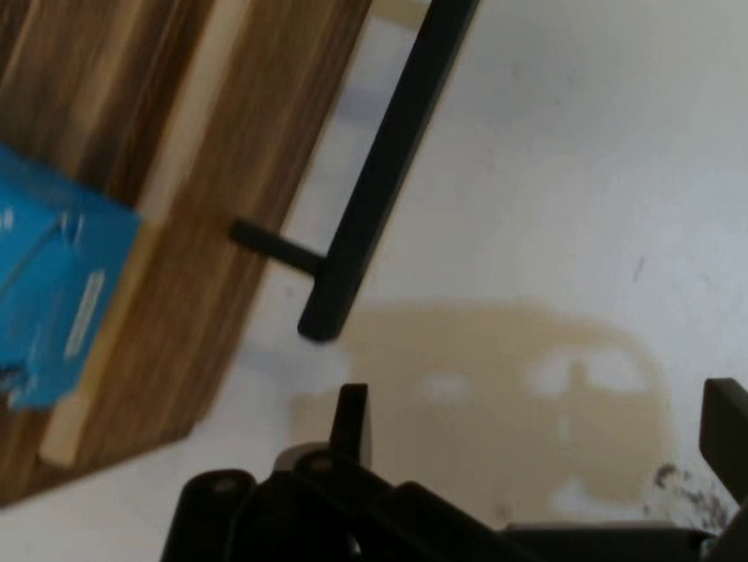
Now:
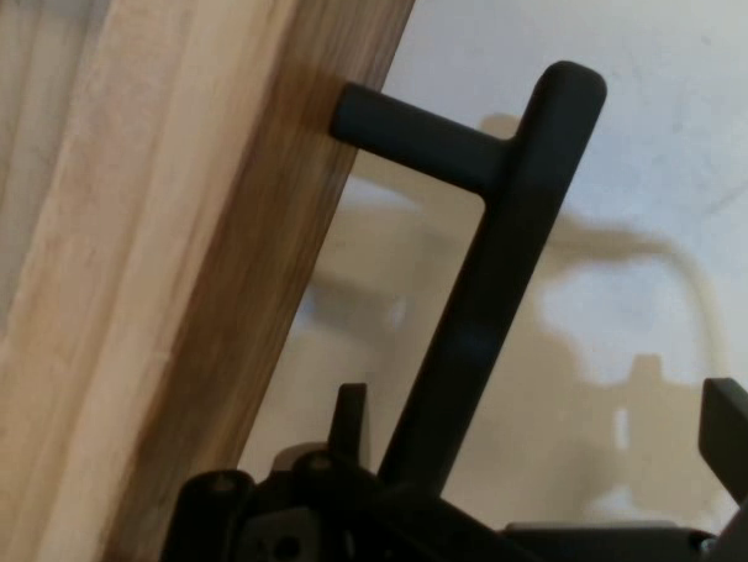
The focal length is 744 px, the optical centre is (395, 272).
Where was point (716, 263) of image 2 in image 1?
out of view
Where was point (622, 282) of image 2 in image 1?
out of view
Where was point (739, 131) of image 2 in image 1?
out of view
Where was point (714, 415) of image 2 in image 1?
on the gripper
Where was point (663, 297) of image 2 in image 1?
out of view
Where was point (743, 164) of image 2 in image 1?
out of view
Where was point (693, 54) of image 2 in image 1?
out of view
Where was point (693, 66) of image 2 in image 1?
out of view
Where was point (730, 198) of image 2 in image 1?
out of view
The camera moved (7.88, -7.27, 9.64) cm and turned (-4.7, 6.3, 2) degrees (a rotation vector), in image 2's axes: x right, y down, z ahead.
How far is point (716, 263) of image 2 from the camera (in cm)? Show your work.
In image 1: out of view, so can't triangulate
Depth ≈ 22.9 cm
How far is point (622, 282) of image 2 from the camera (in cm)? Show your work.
In image 1: out of view, so can't triangulate
Depth ≈ 23.2 cm
